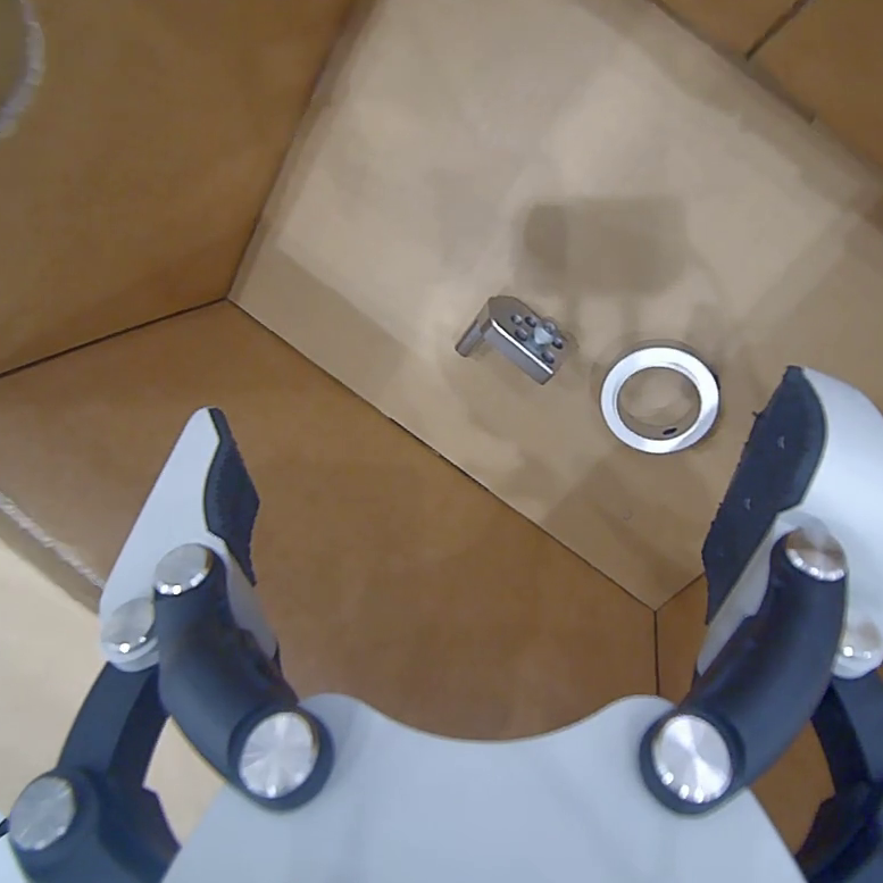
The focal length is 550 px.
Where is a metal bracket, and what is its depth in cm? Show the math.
Position in the image: (517, 339)
Endpoints: (472, 321), (562, 353)
Span in pixels = √((562 - 472)² + (353 - 321)²) = 96 px
True span ≈ 4.2 cm
Depth = focal length · true span / span in pixels = 550 · 4.2 / 96 = 24.1 cm
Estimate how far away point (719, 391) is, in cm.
24.4
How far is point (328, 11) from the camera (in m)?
0.213
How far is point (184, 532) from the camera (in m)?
0.088
